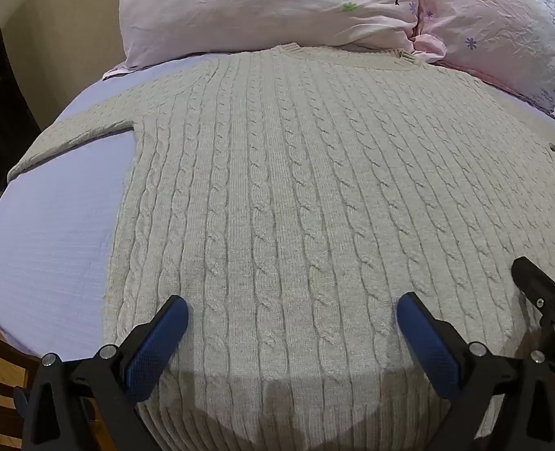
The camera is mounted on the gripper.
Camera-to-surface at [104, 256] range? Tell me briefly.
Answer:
Somewhere near 0.121 m.
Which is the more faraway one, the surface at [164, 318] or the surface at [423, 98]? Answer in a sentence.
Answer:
The surface at [423, 98] is the farther one.
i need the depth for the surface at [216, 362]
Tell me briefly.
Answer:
About 0.092 m.
